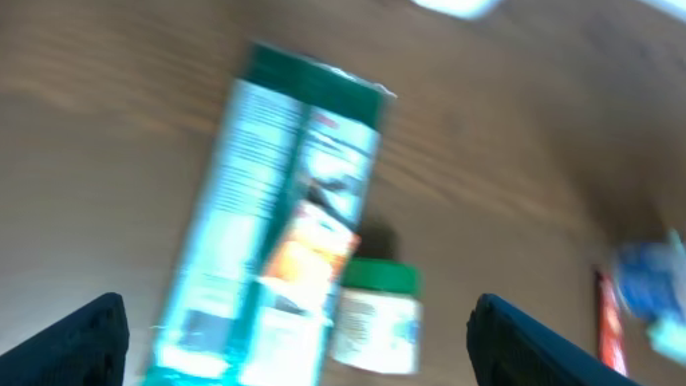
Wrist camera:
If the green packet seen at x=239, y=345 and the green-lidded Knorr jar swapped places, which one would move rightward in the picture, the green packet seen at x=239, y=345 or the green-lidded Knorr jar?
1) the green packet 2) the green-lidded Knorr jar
1) the green packet
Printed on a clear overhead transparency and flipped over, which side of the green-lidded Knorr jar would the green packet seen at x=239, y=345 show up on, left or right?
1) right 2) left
1) right
